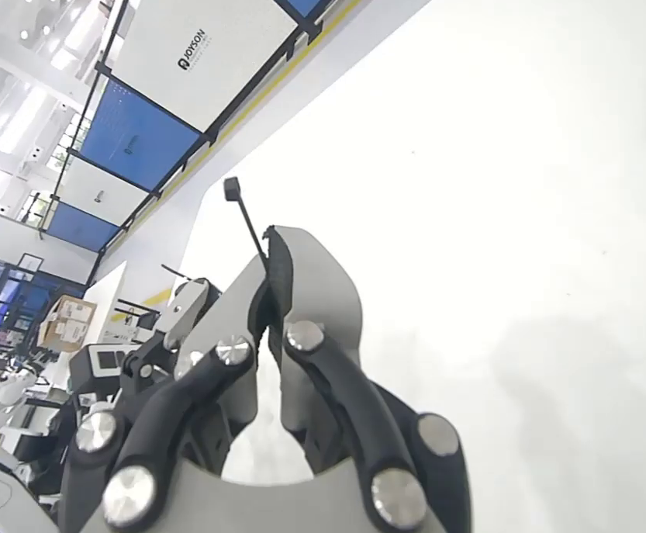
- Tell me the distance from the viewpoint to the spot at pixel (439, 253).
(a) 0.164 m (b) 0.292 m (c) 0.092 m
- (b) 0.292 m
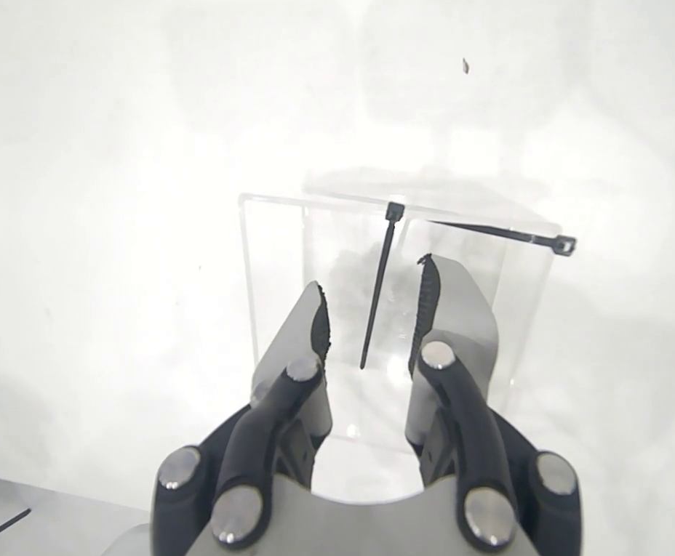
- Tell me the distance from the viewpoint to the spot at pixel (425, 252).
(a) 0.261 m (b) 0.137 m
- (b) 0.137 m
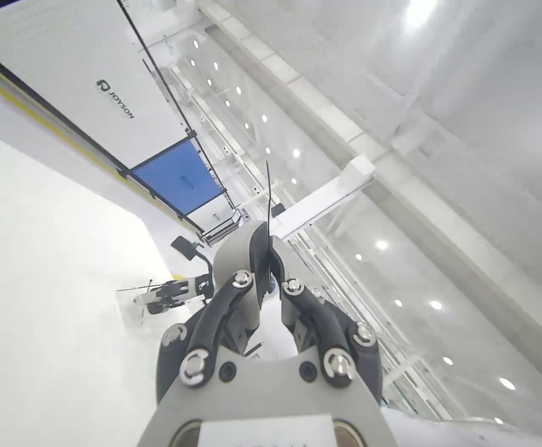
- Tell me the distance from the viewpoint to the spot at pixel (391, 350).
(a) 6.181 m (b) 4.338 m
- (b) 4.338 m
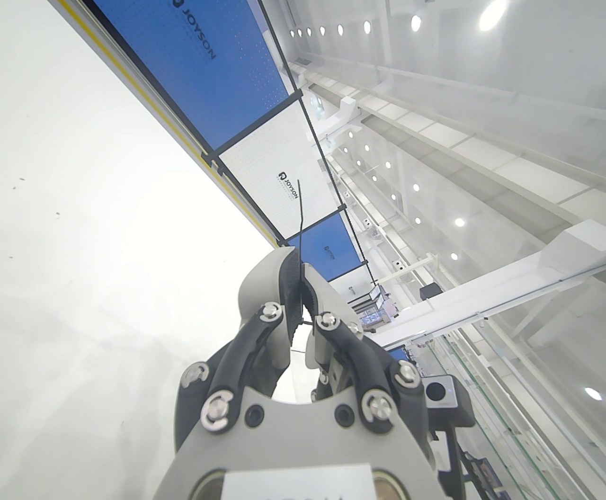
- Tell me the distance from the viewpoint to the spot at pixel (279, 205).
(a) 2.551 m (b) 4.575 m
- (a) 2.551 m
